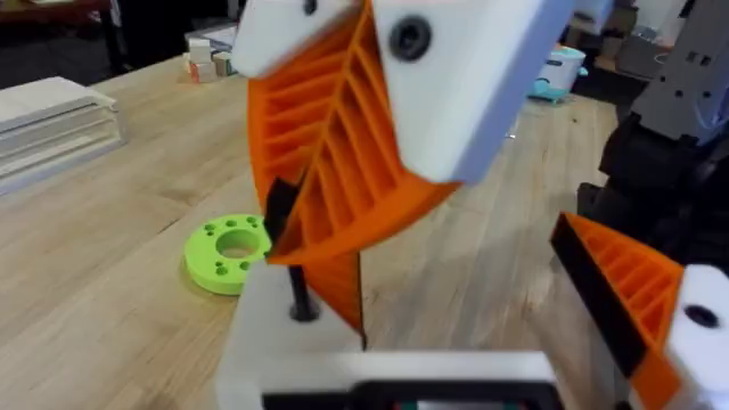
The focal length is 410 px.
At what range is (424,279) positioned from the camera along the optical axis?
389 millimetres

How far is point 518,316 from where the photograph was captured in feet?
1.209

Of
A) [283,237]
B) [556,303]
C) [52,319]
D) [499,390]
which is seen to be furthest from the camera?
[556,303]

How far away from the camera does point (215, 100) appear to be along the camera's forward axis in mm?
627

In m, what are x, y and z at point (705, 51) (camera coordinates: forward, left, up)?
(0.320, -0.266, 0.121)

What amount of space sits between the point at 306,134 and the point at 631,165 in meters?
0.364

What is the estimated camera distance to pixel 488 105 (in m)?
0.104

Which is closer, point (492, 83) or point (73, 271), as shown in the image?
point (492, 83)

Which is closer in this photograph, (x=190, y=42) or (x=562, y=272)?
(x=562, y=272)

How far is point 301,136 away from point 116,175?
388mm

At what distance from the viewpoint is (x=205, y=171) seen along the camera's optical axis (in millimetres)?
480

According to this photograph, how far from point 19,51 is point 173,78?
296.6 cm

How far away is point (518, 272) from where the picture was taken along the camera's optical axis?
0.413 meters

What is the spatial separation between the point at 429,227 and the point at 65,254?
1.130 ft

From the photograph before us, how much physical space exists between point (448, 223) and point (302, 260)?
1.116 ft

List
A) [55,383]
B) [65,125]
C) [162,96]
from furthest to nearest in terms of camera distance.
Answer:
[162,96]
[65,125]
[55,383]

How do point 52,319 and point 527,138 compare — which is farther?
point 527,138

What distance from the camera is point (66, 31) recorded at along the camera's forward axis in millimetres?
3152

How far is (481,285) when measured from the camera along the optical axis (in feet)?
1.286

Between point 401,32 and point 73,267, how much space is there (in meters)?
0.358

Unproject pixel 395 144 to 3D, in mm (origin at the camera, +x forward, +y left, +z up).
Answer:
(124, -10, 19)

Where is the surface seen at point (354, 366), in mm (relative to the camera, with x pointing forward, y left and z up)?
(91, 1, -34)

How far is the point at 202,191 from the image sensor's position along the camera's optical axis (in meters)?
0.450
